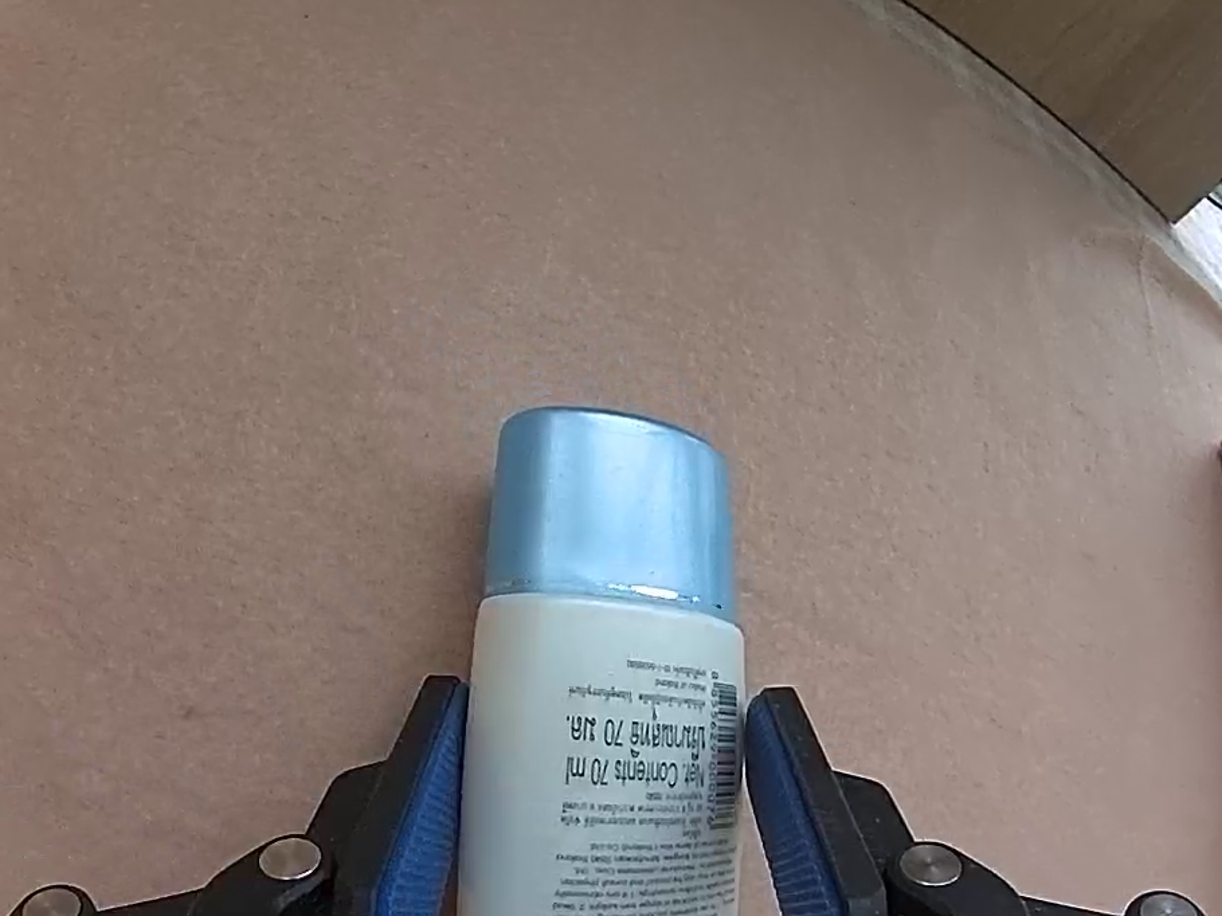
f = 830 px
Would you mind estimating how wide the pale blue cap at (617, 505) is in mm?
35
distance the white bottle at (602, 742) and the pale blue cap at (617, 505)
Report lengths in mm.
32
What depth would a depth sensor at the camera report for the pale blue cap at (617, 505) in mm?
114
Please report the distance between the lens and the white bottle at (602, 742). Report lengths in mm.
102
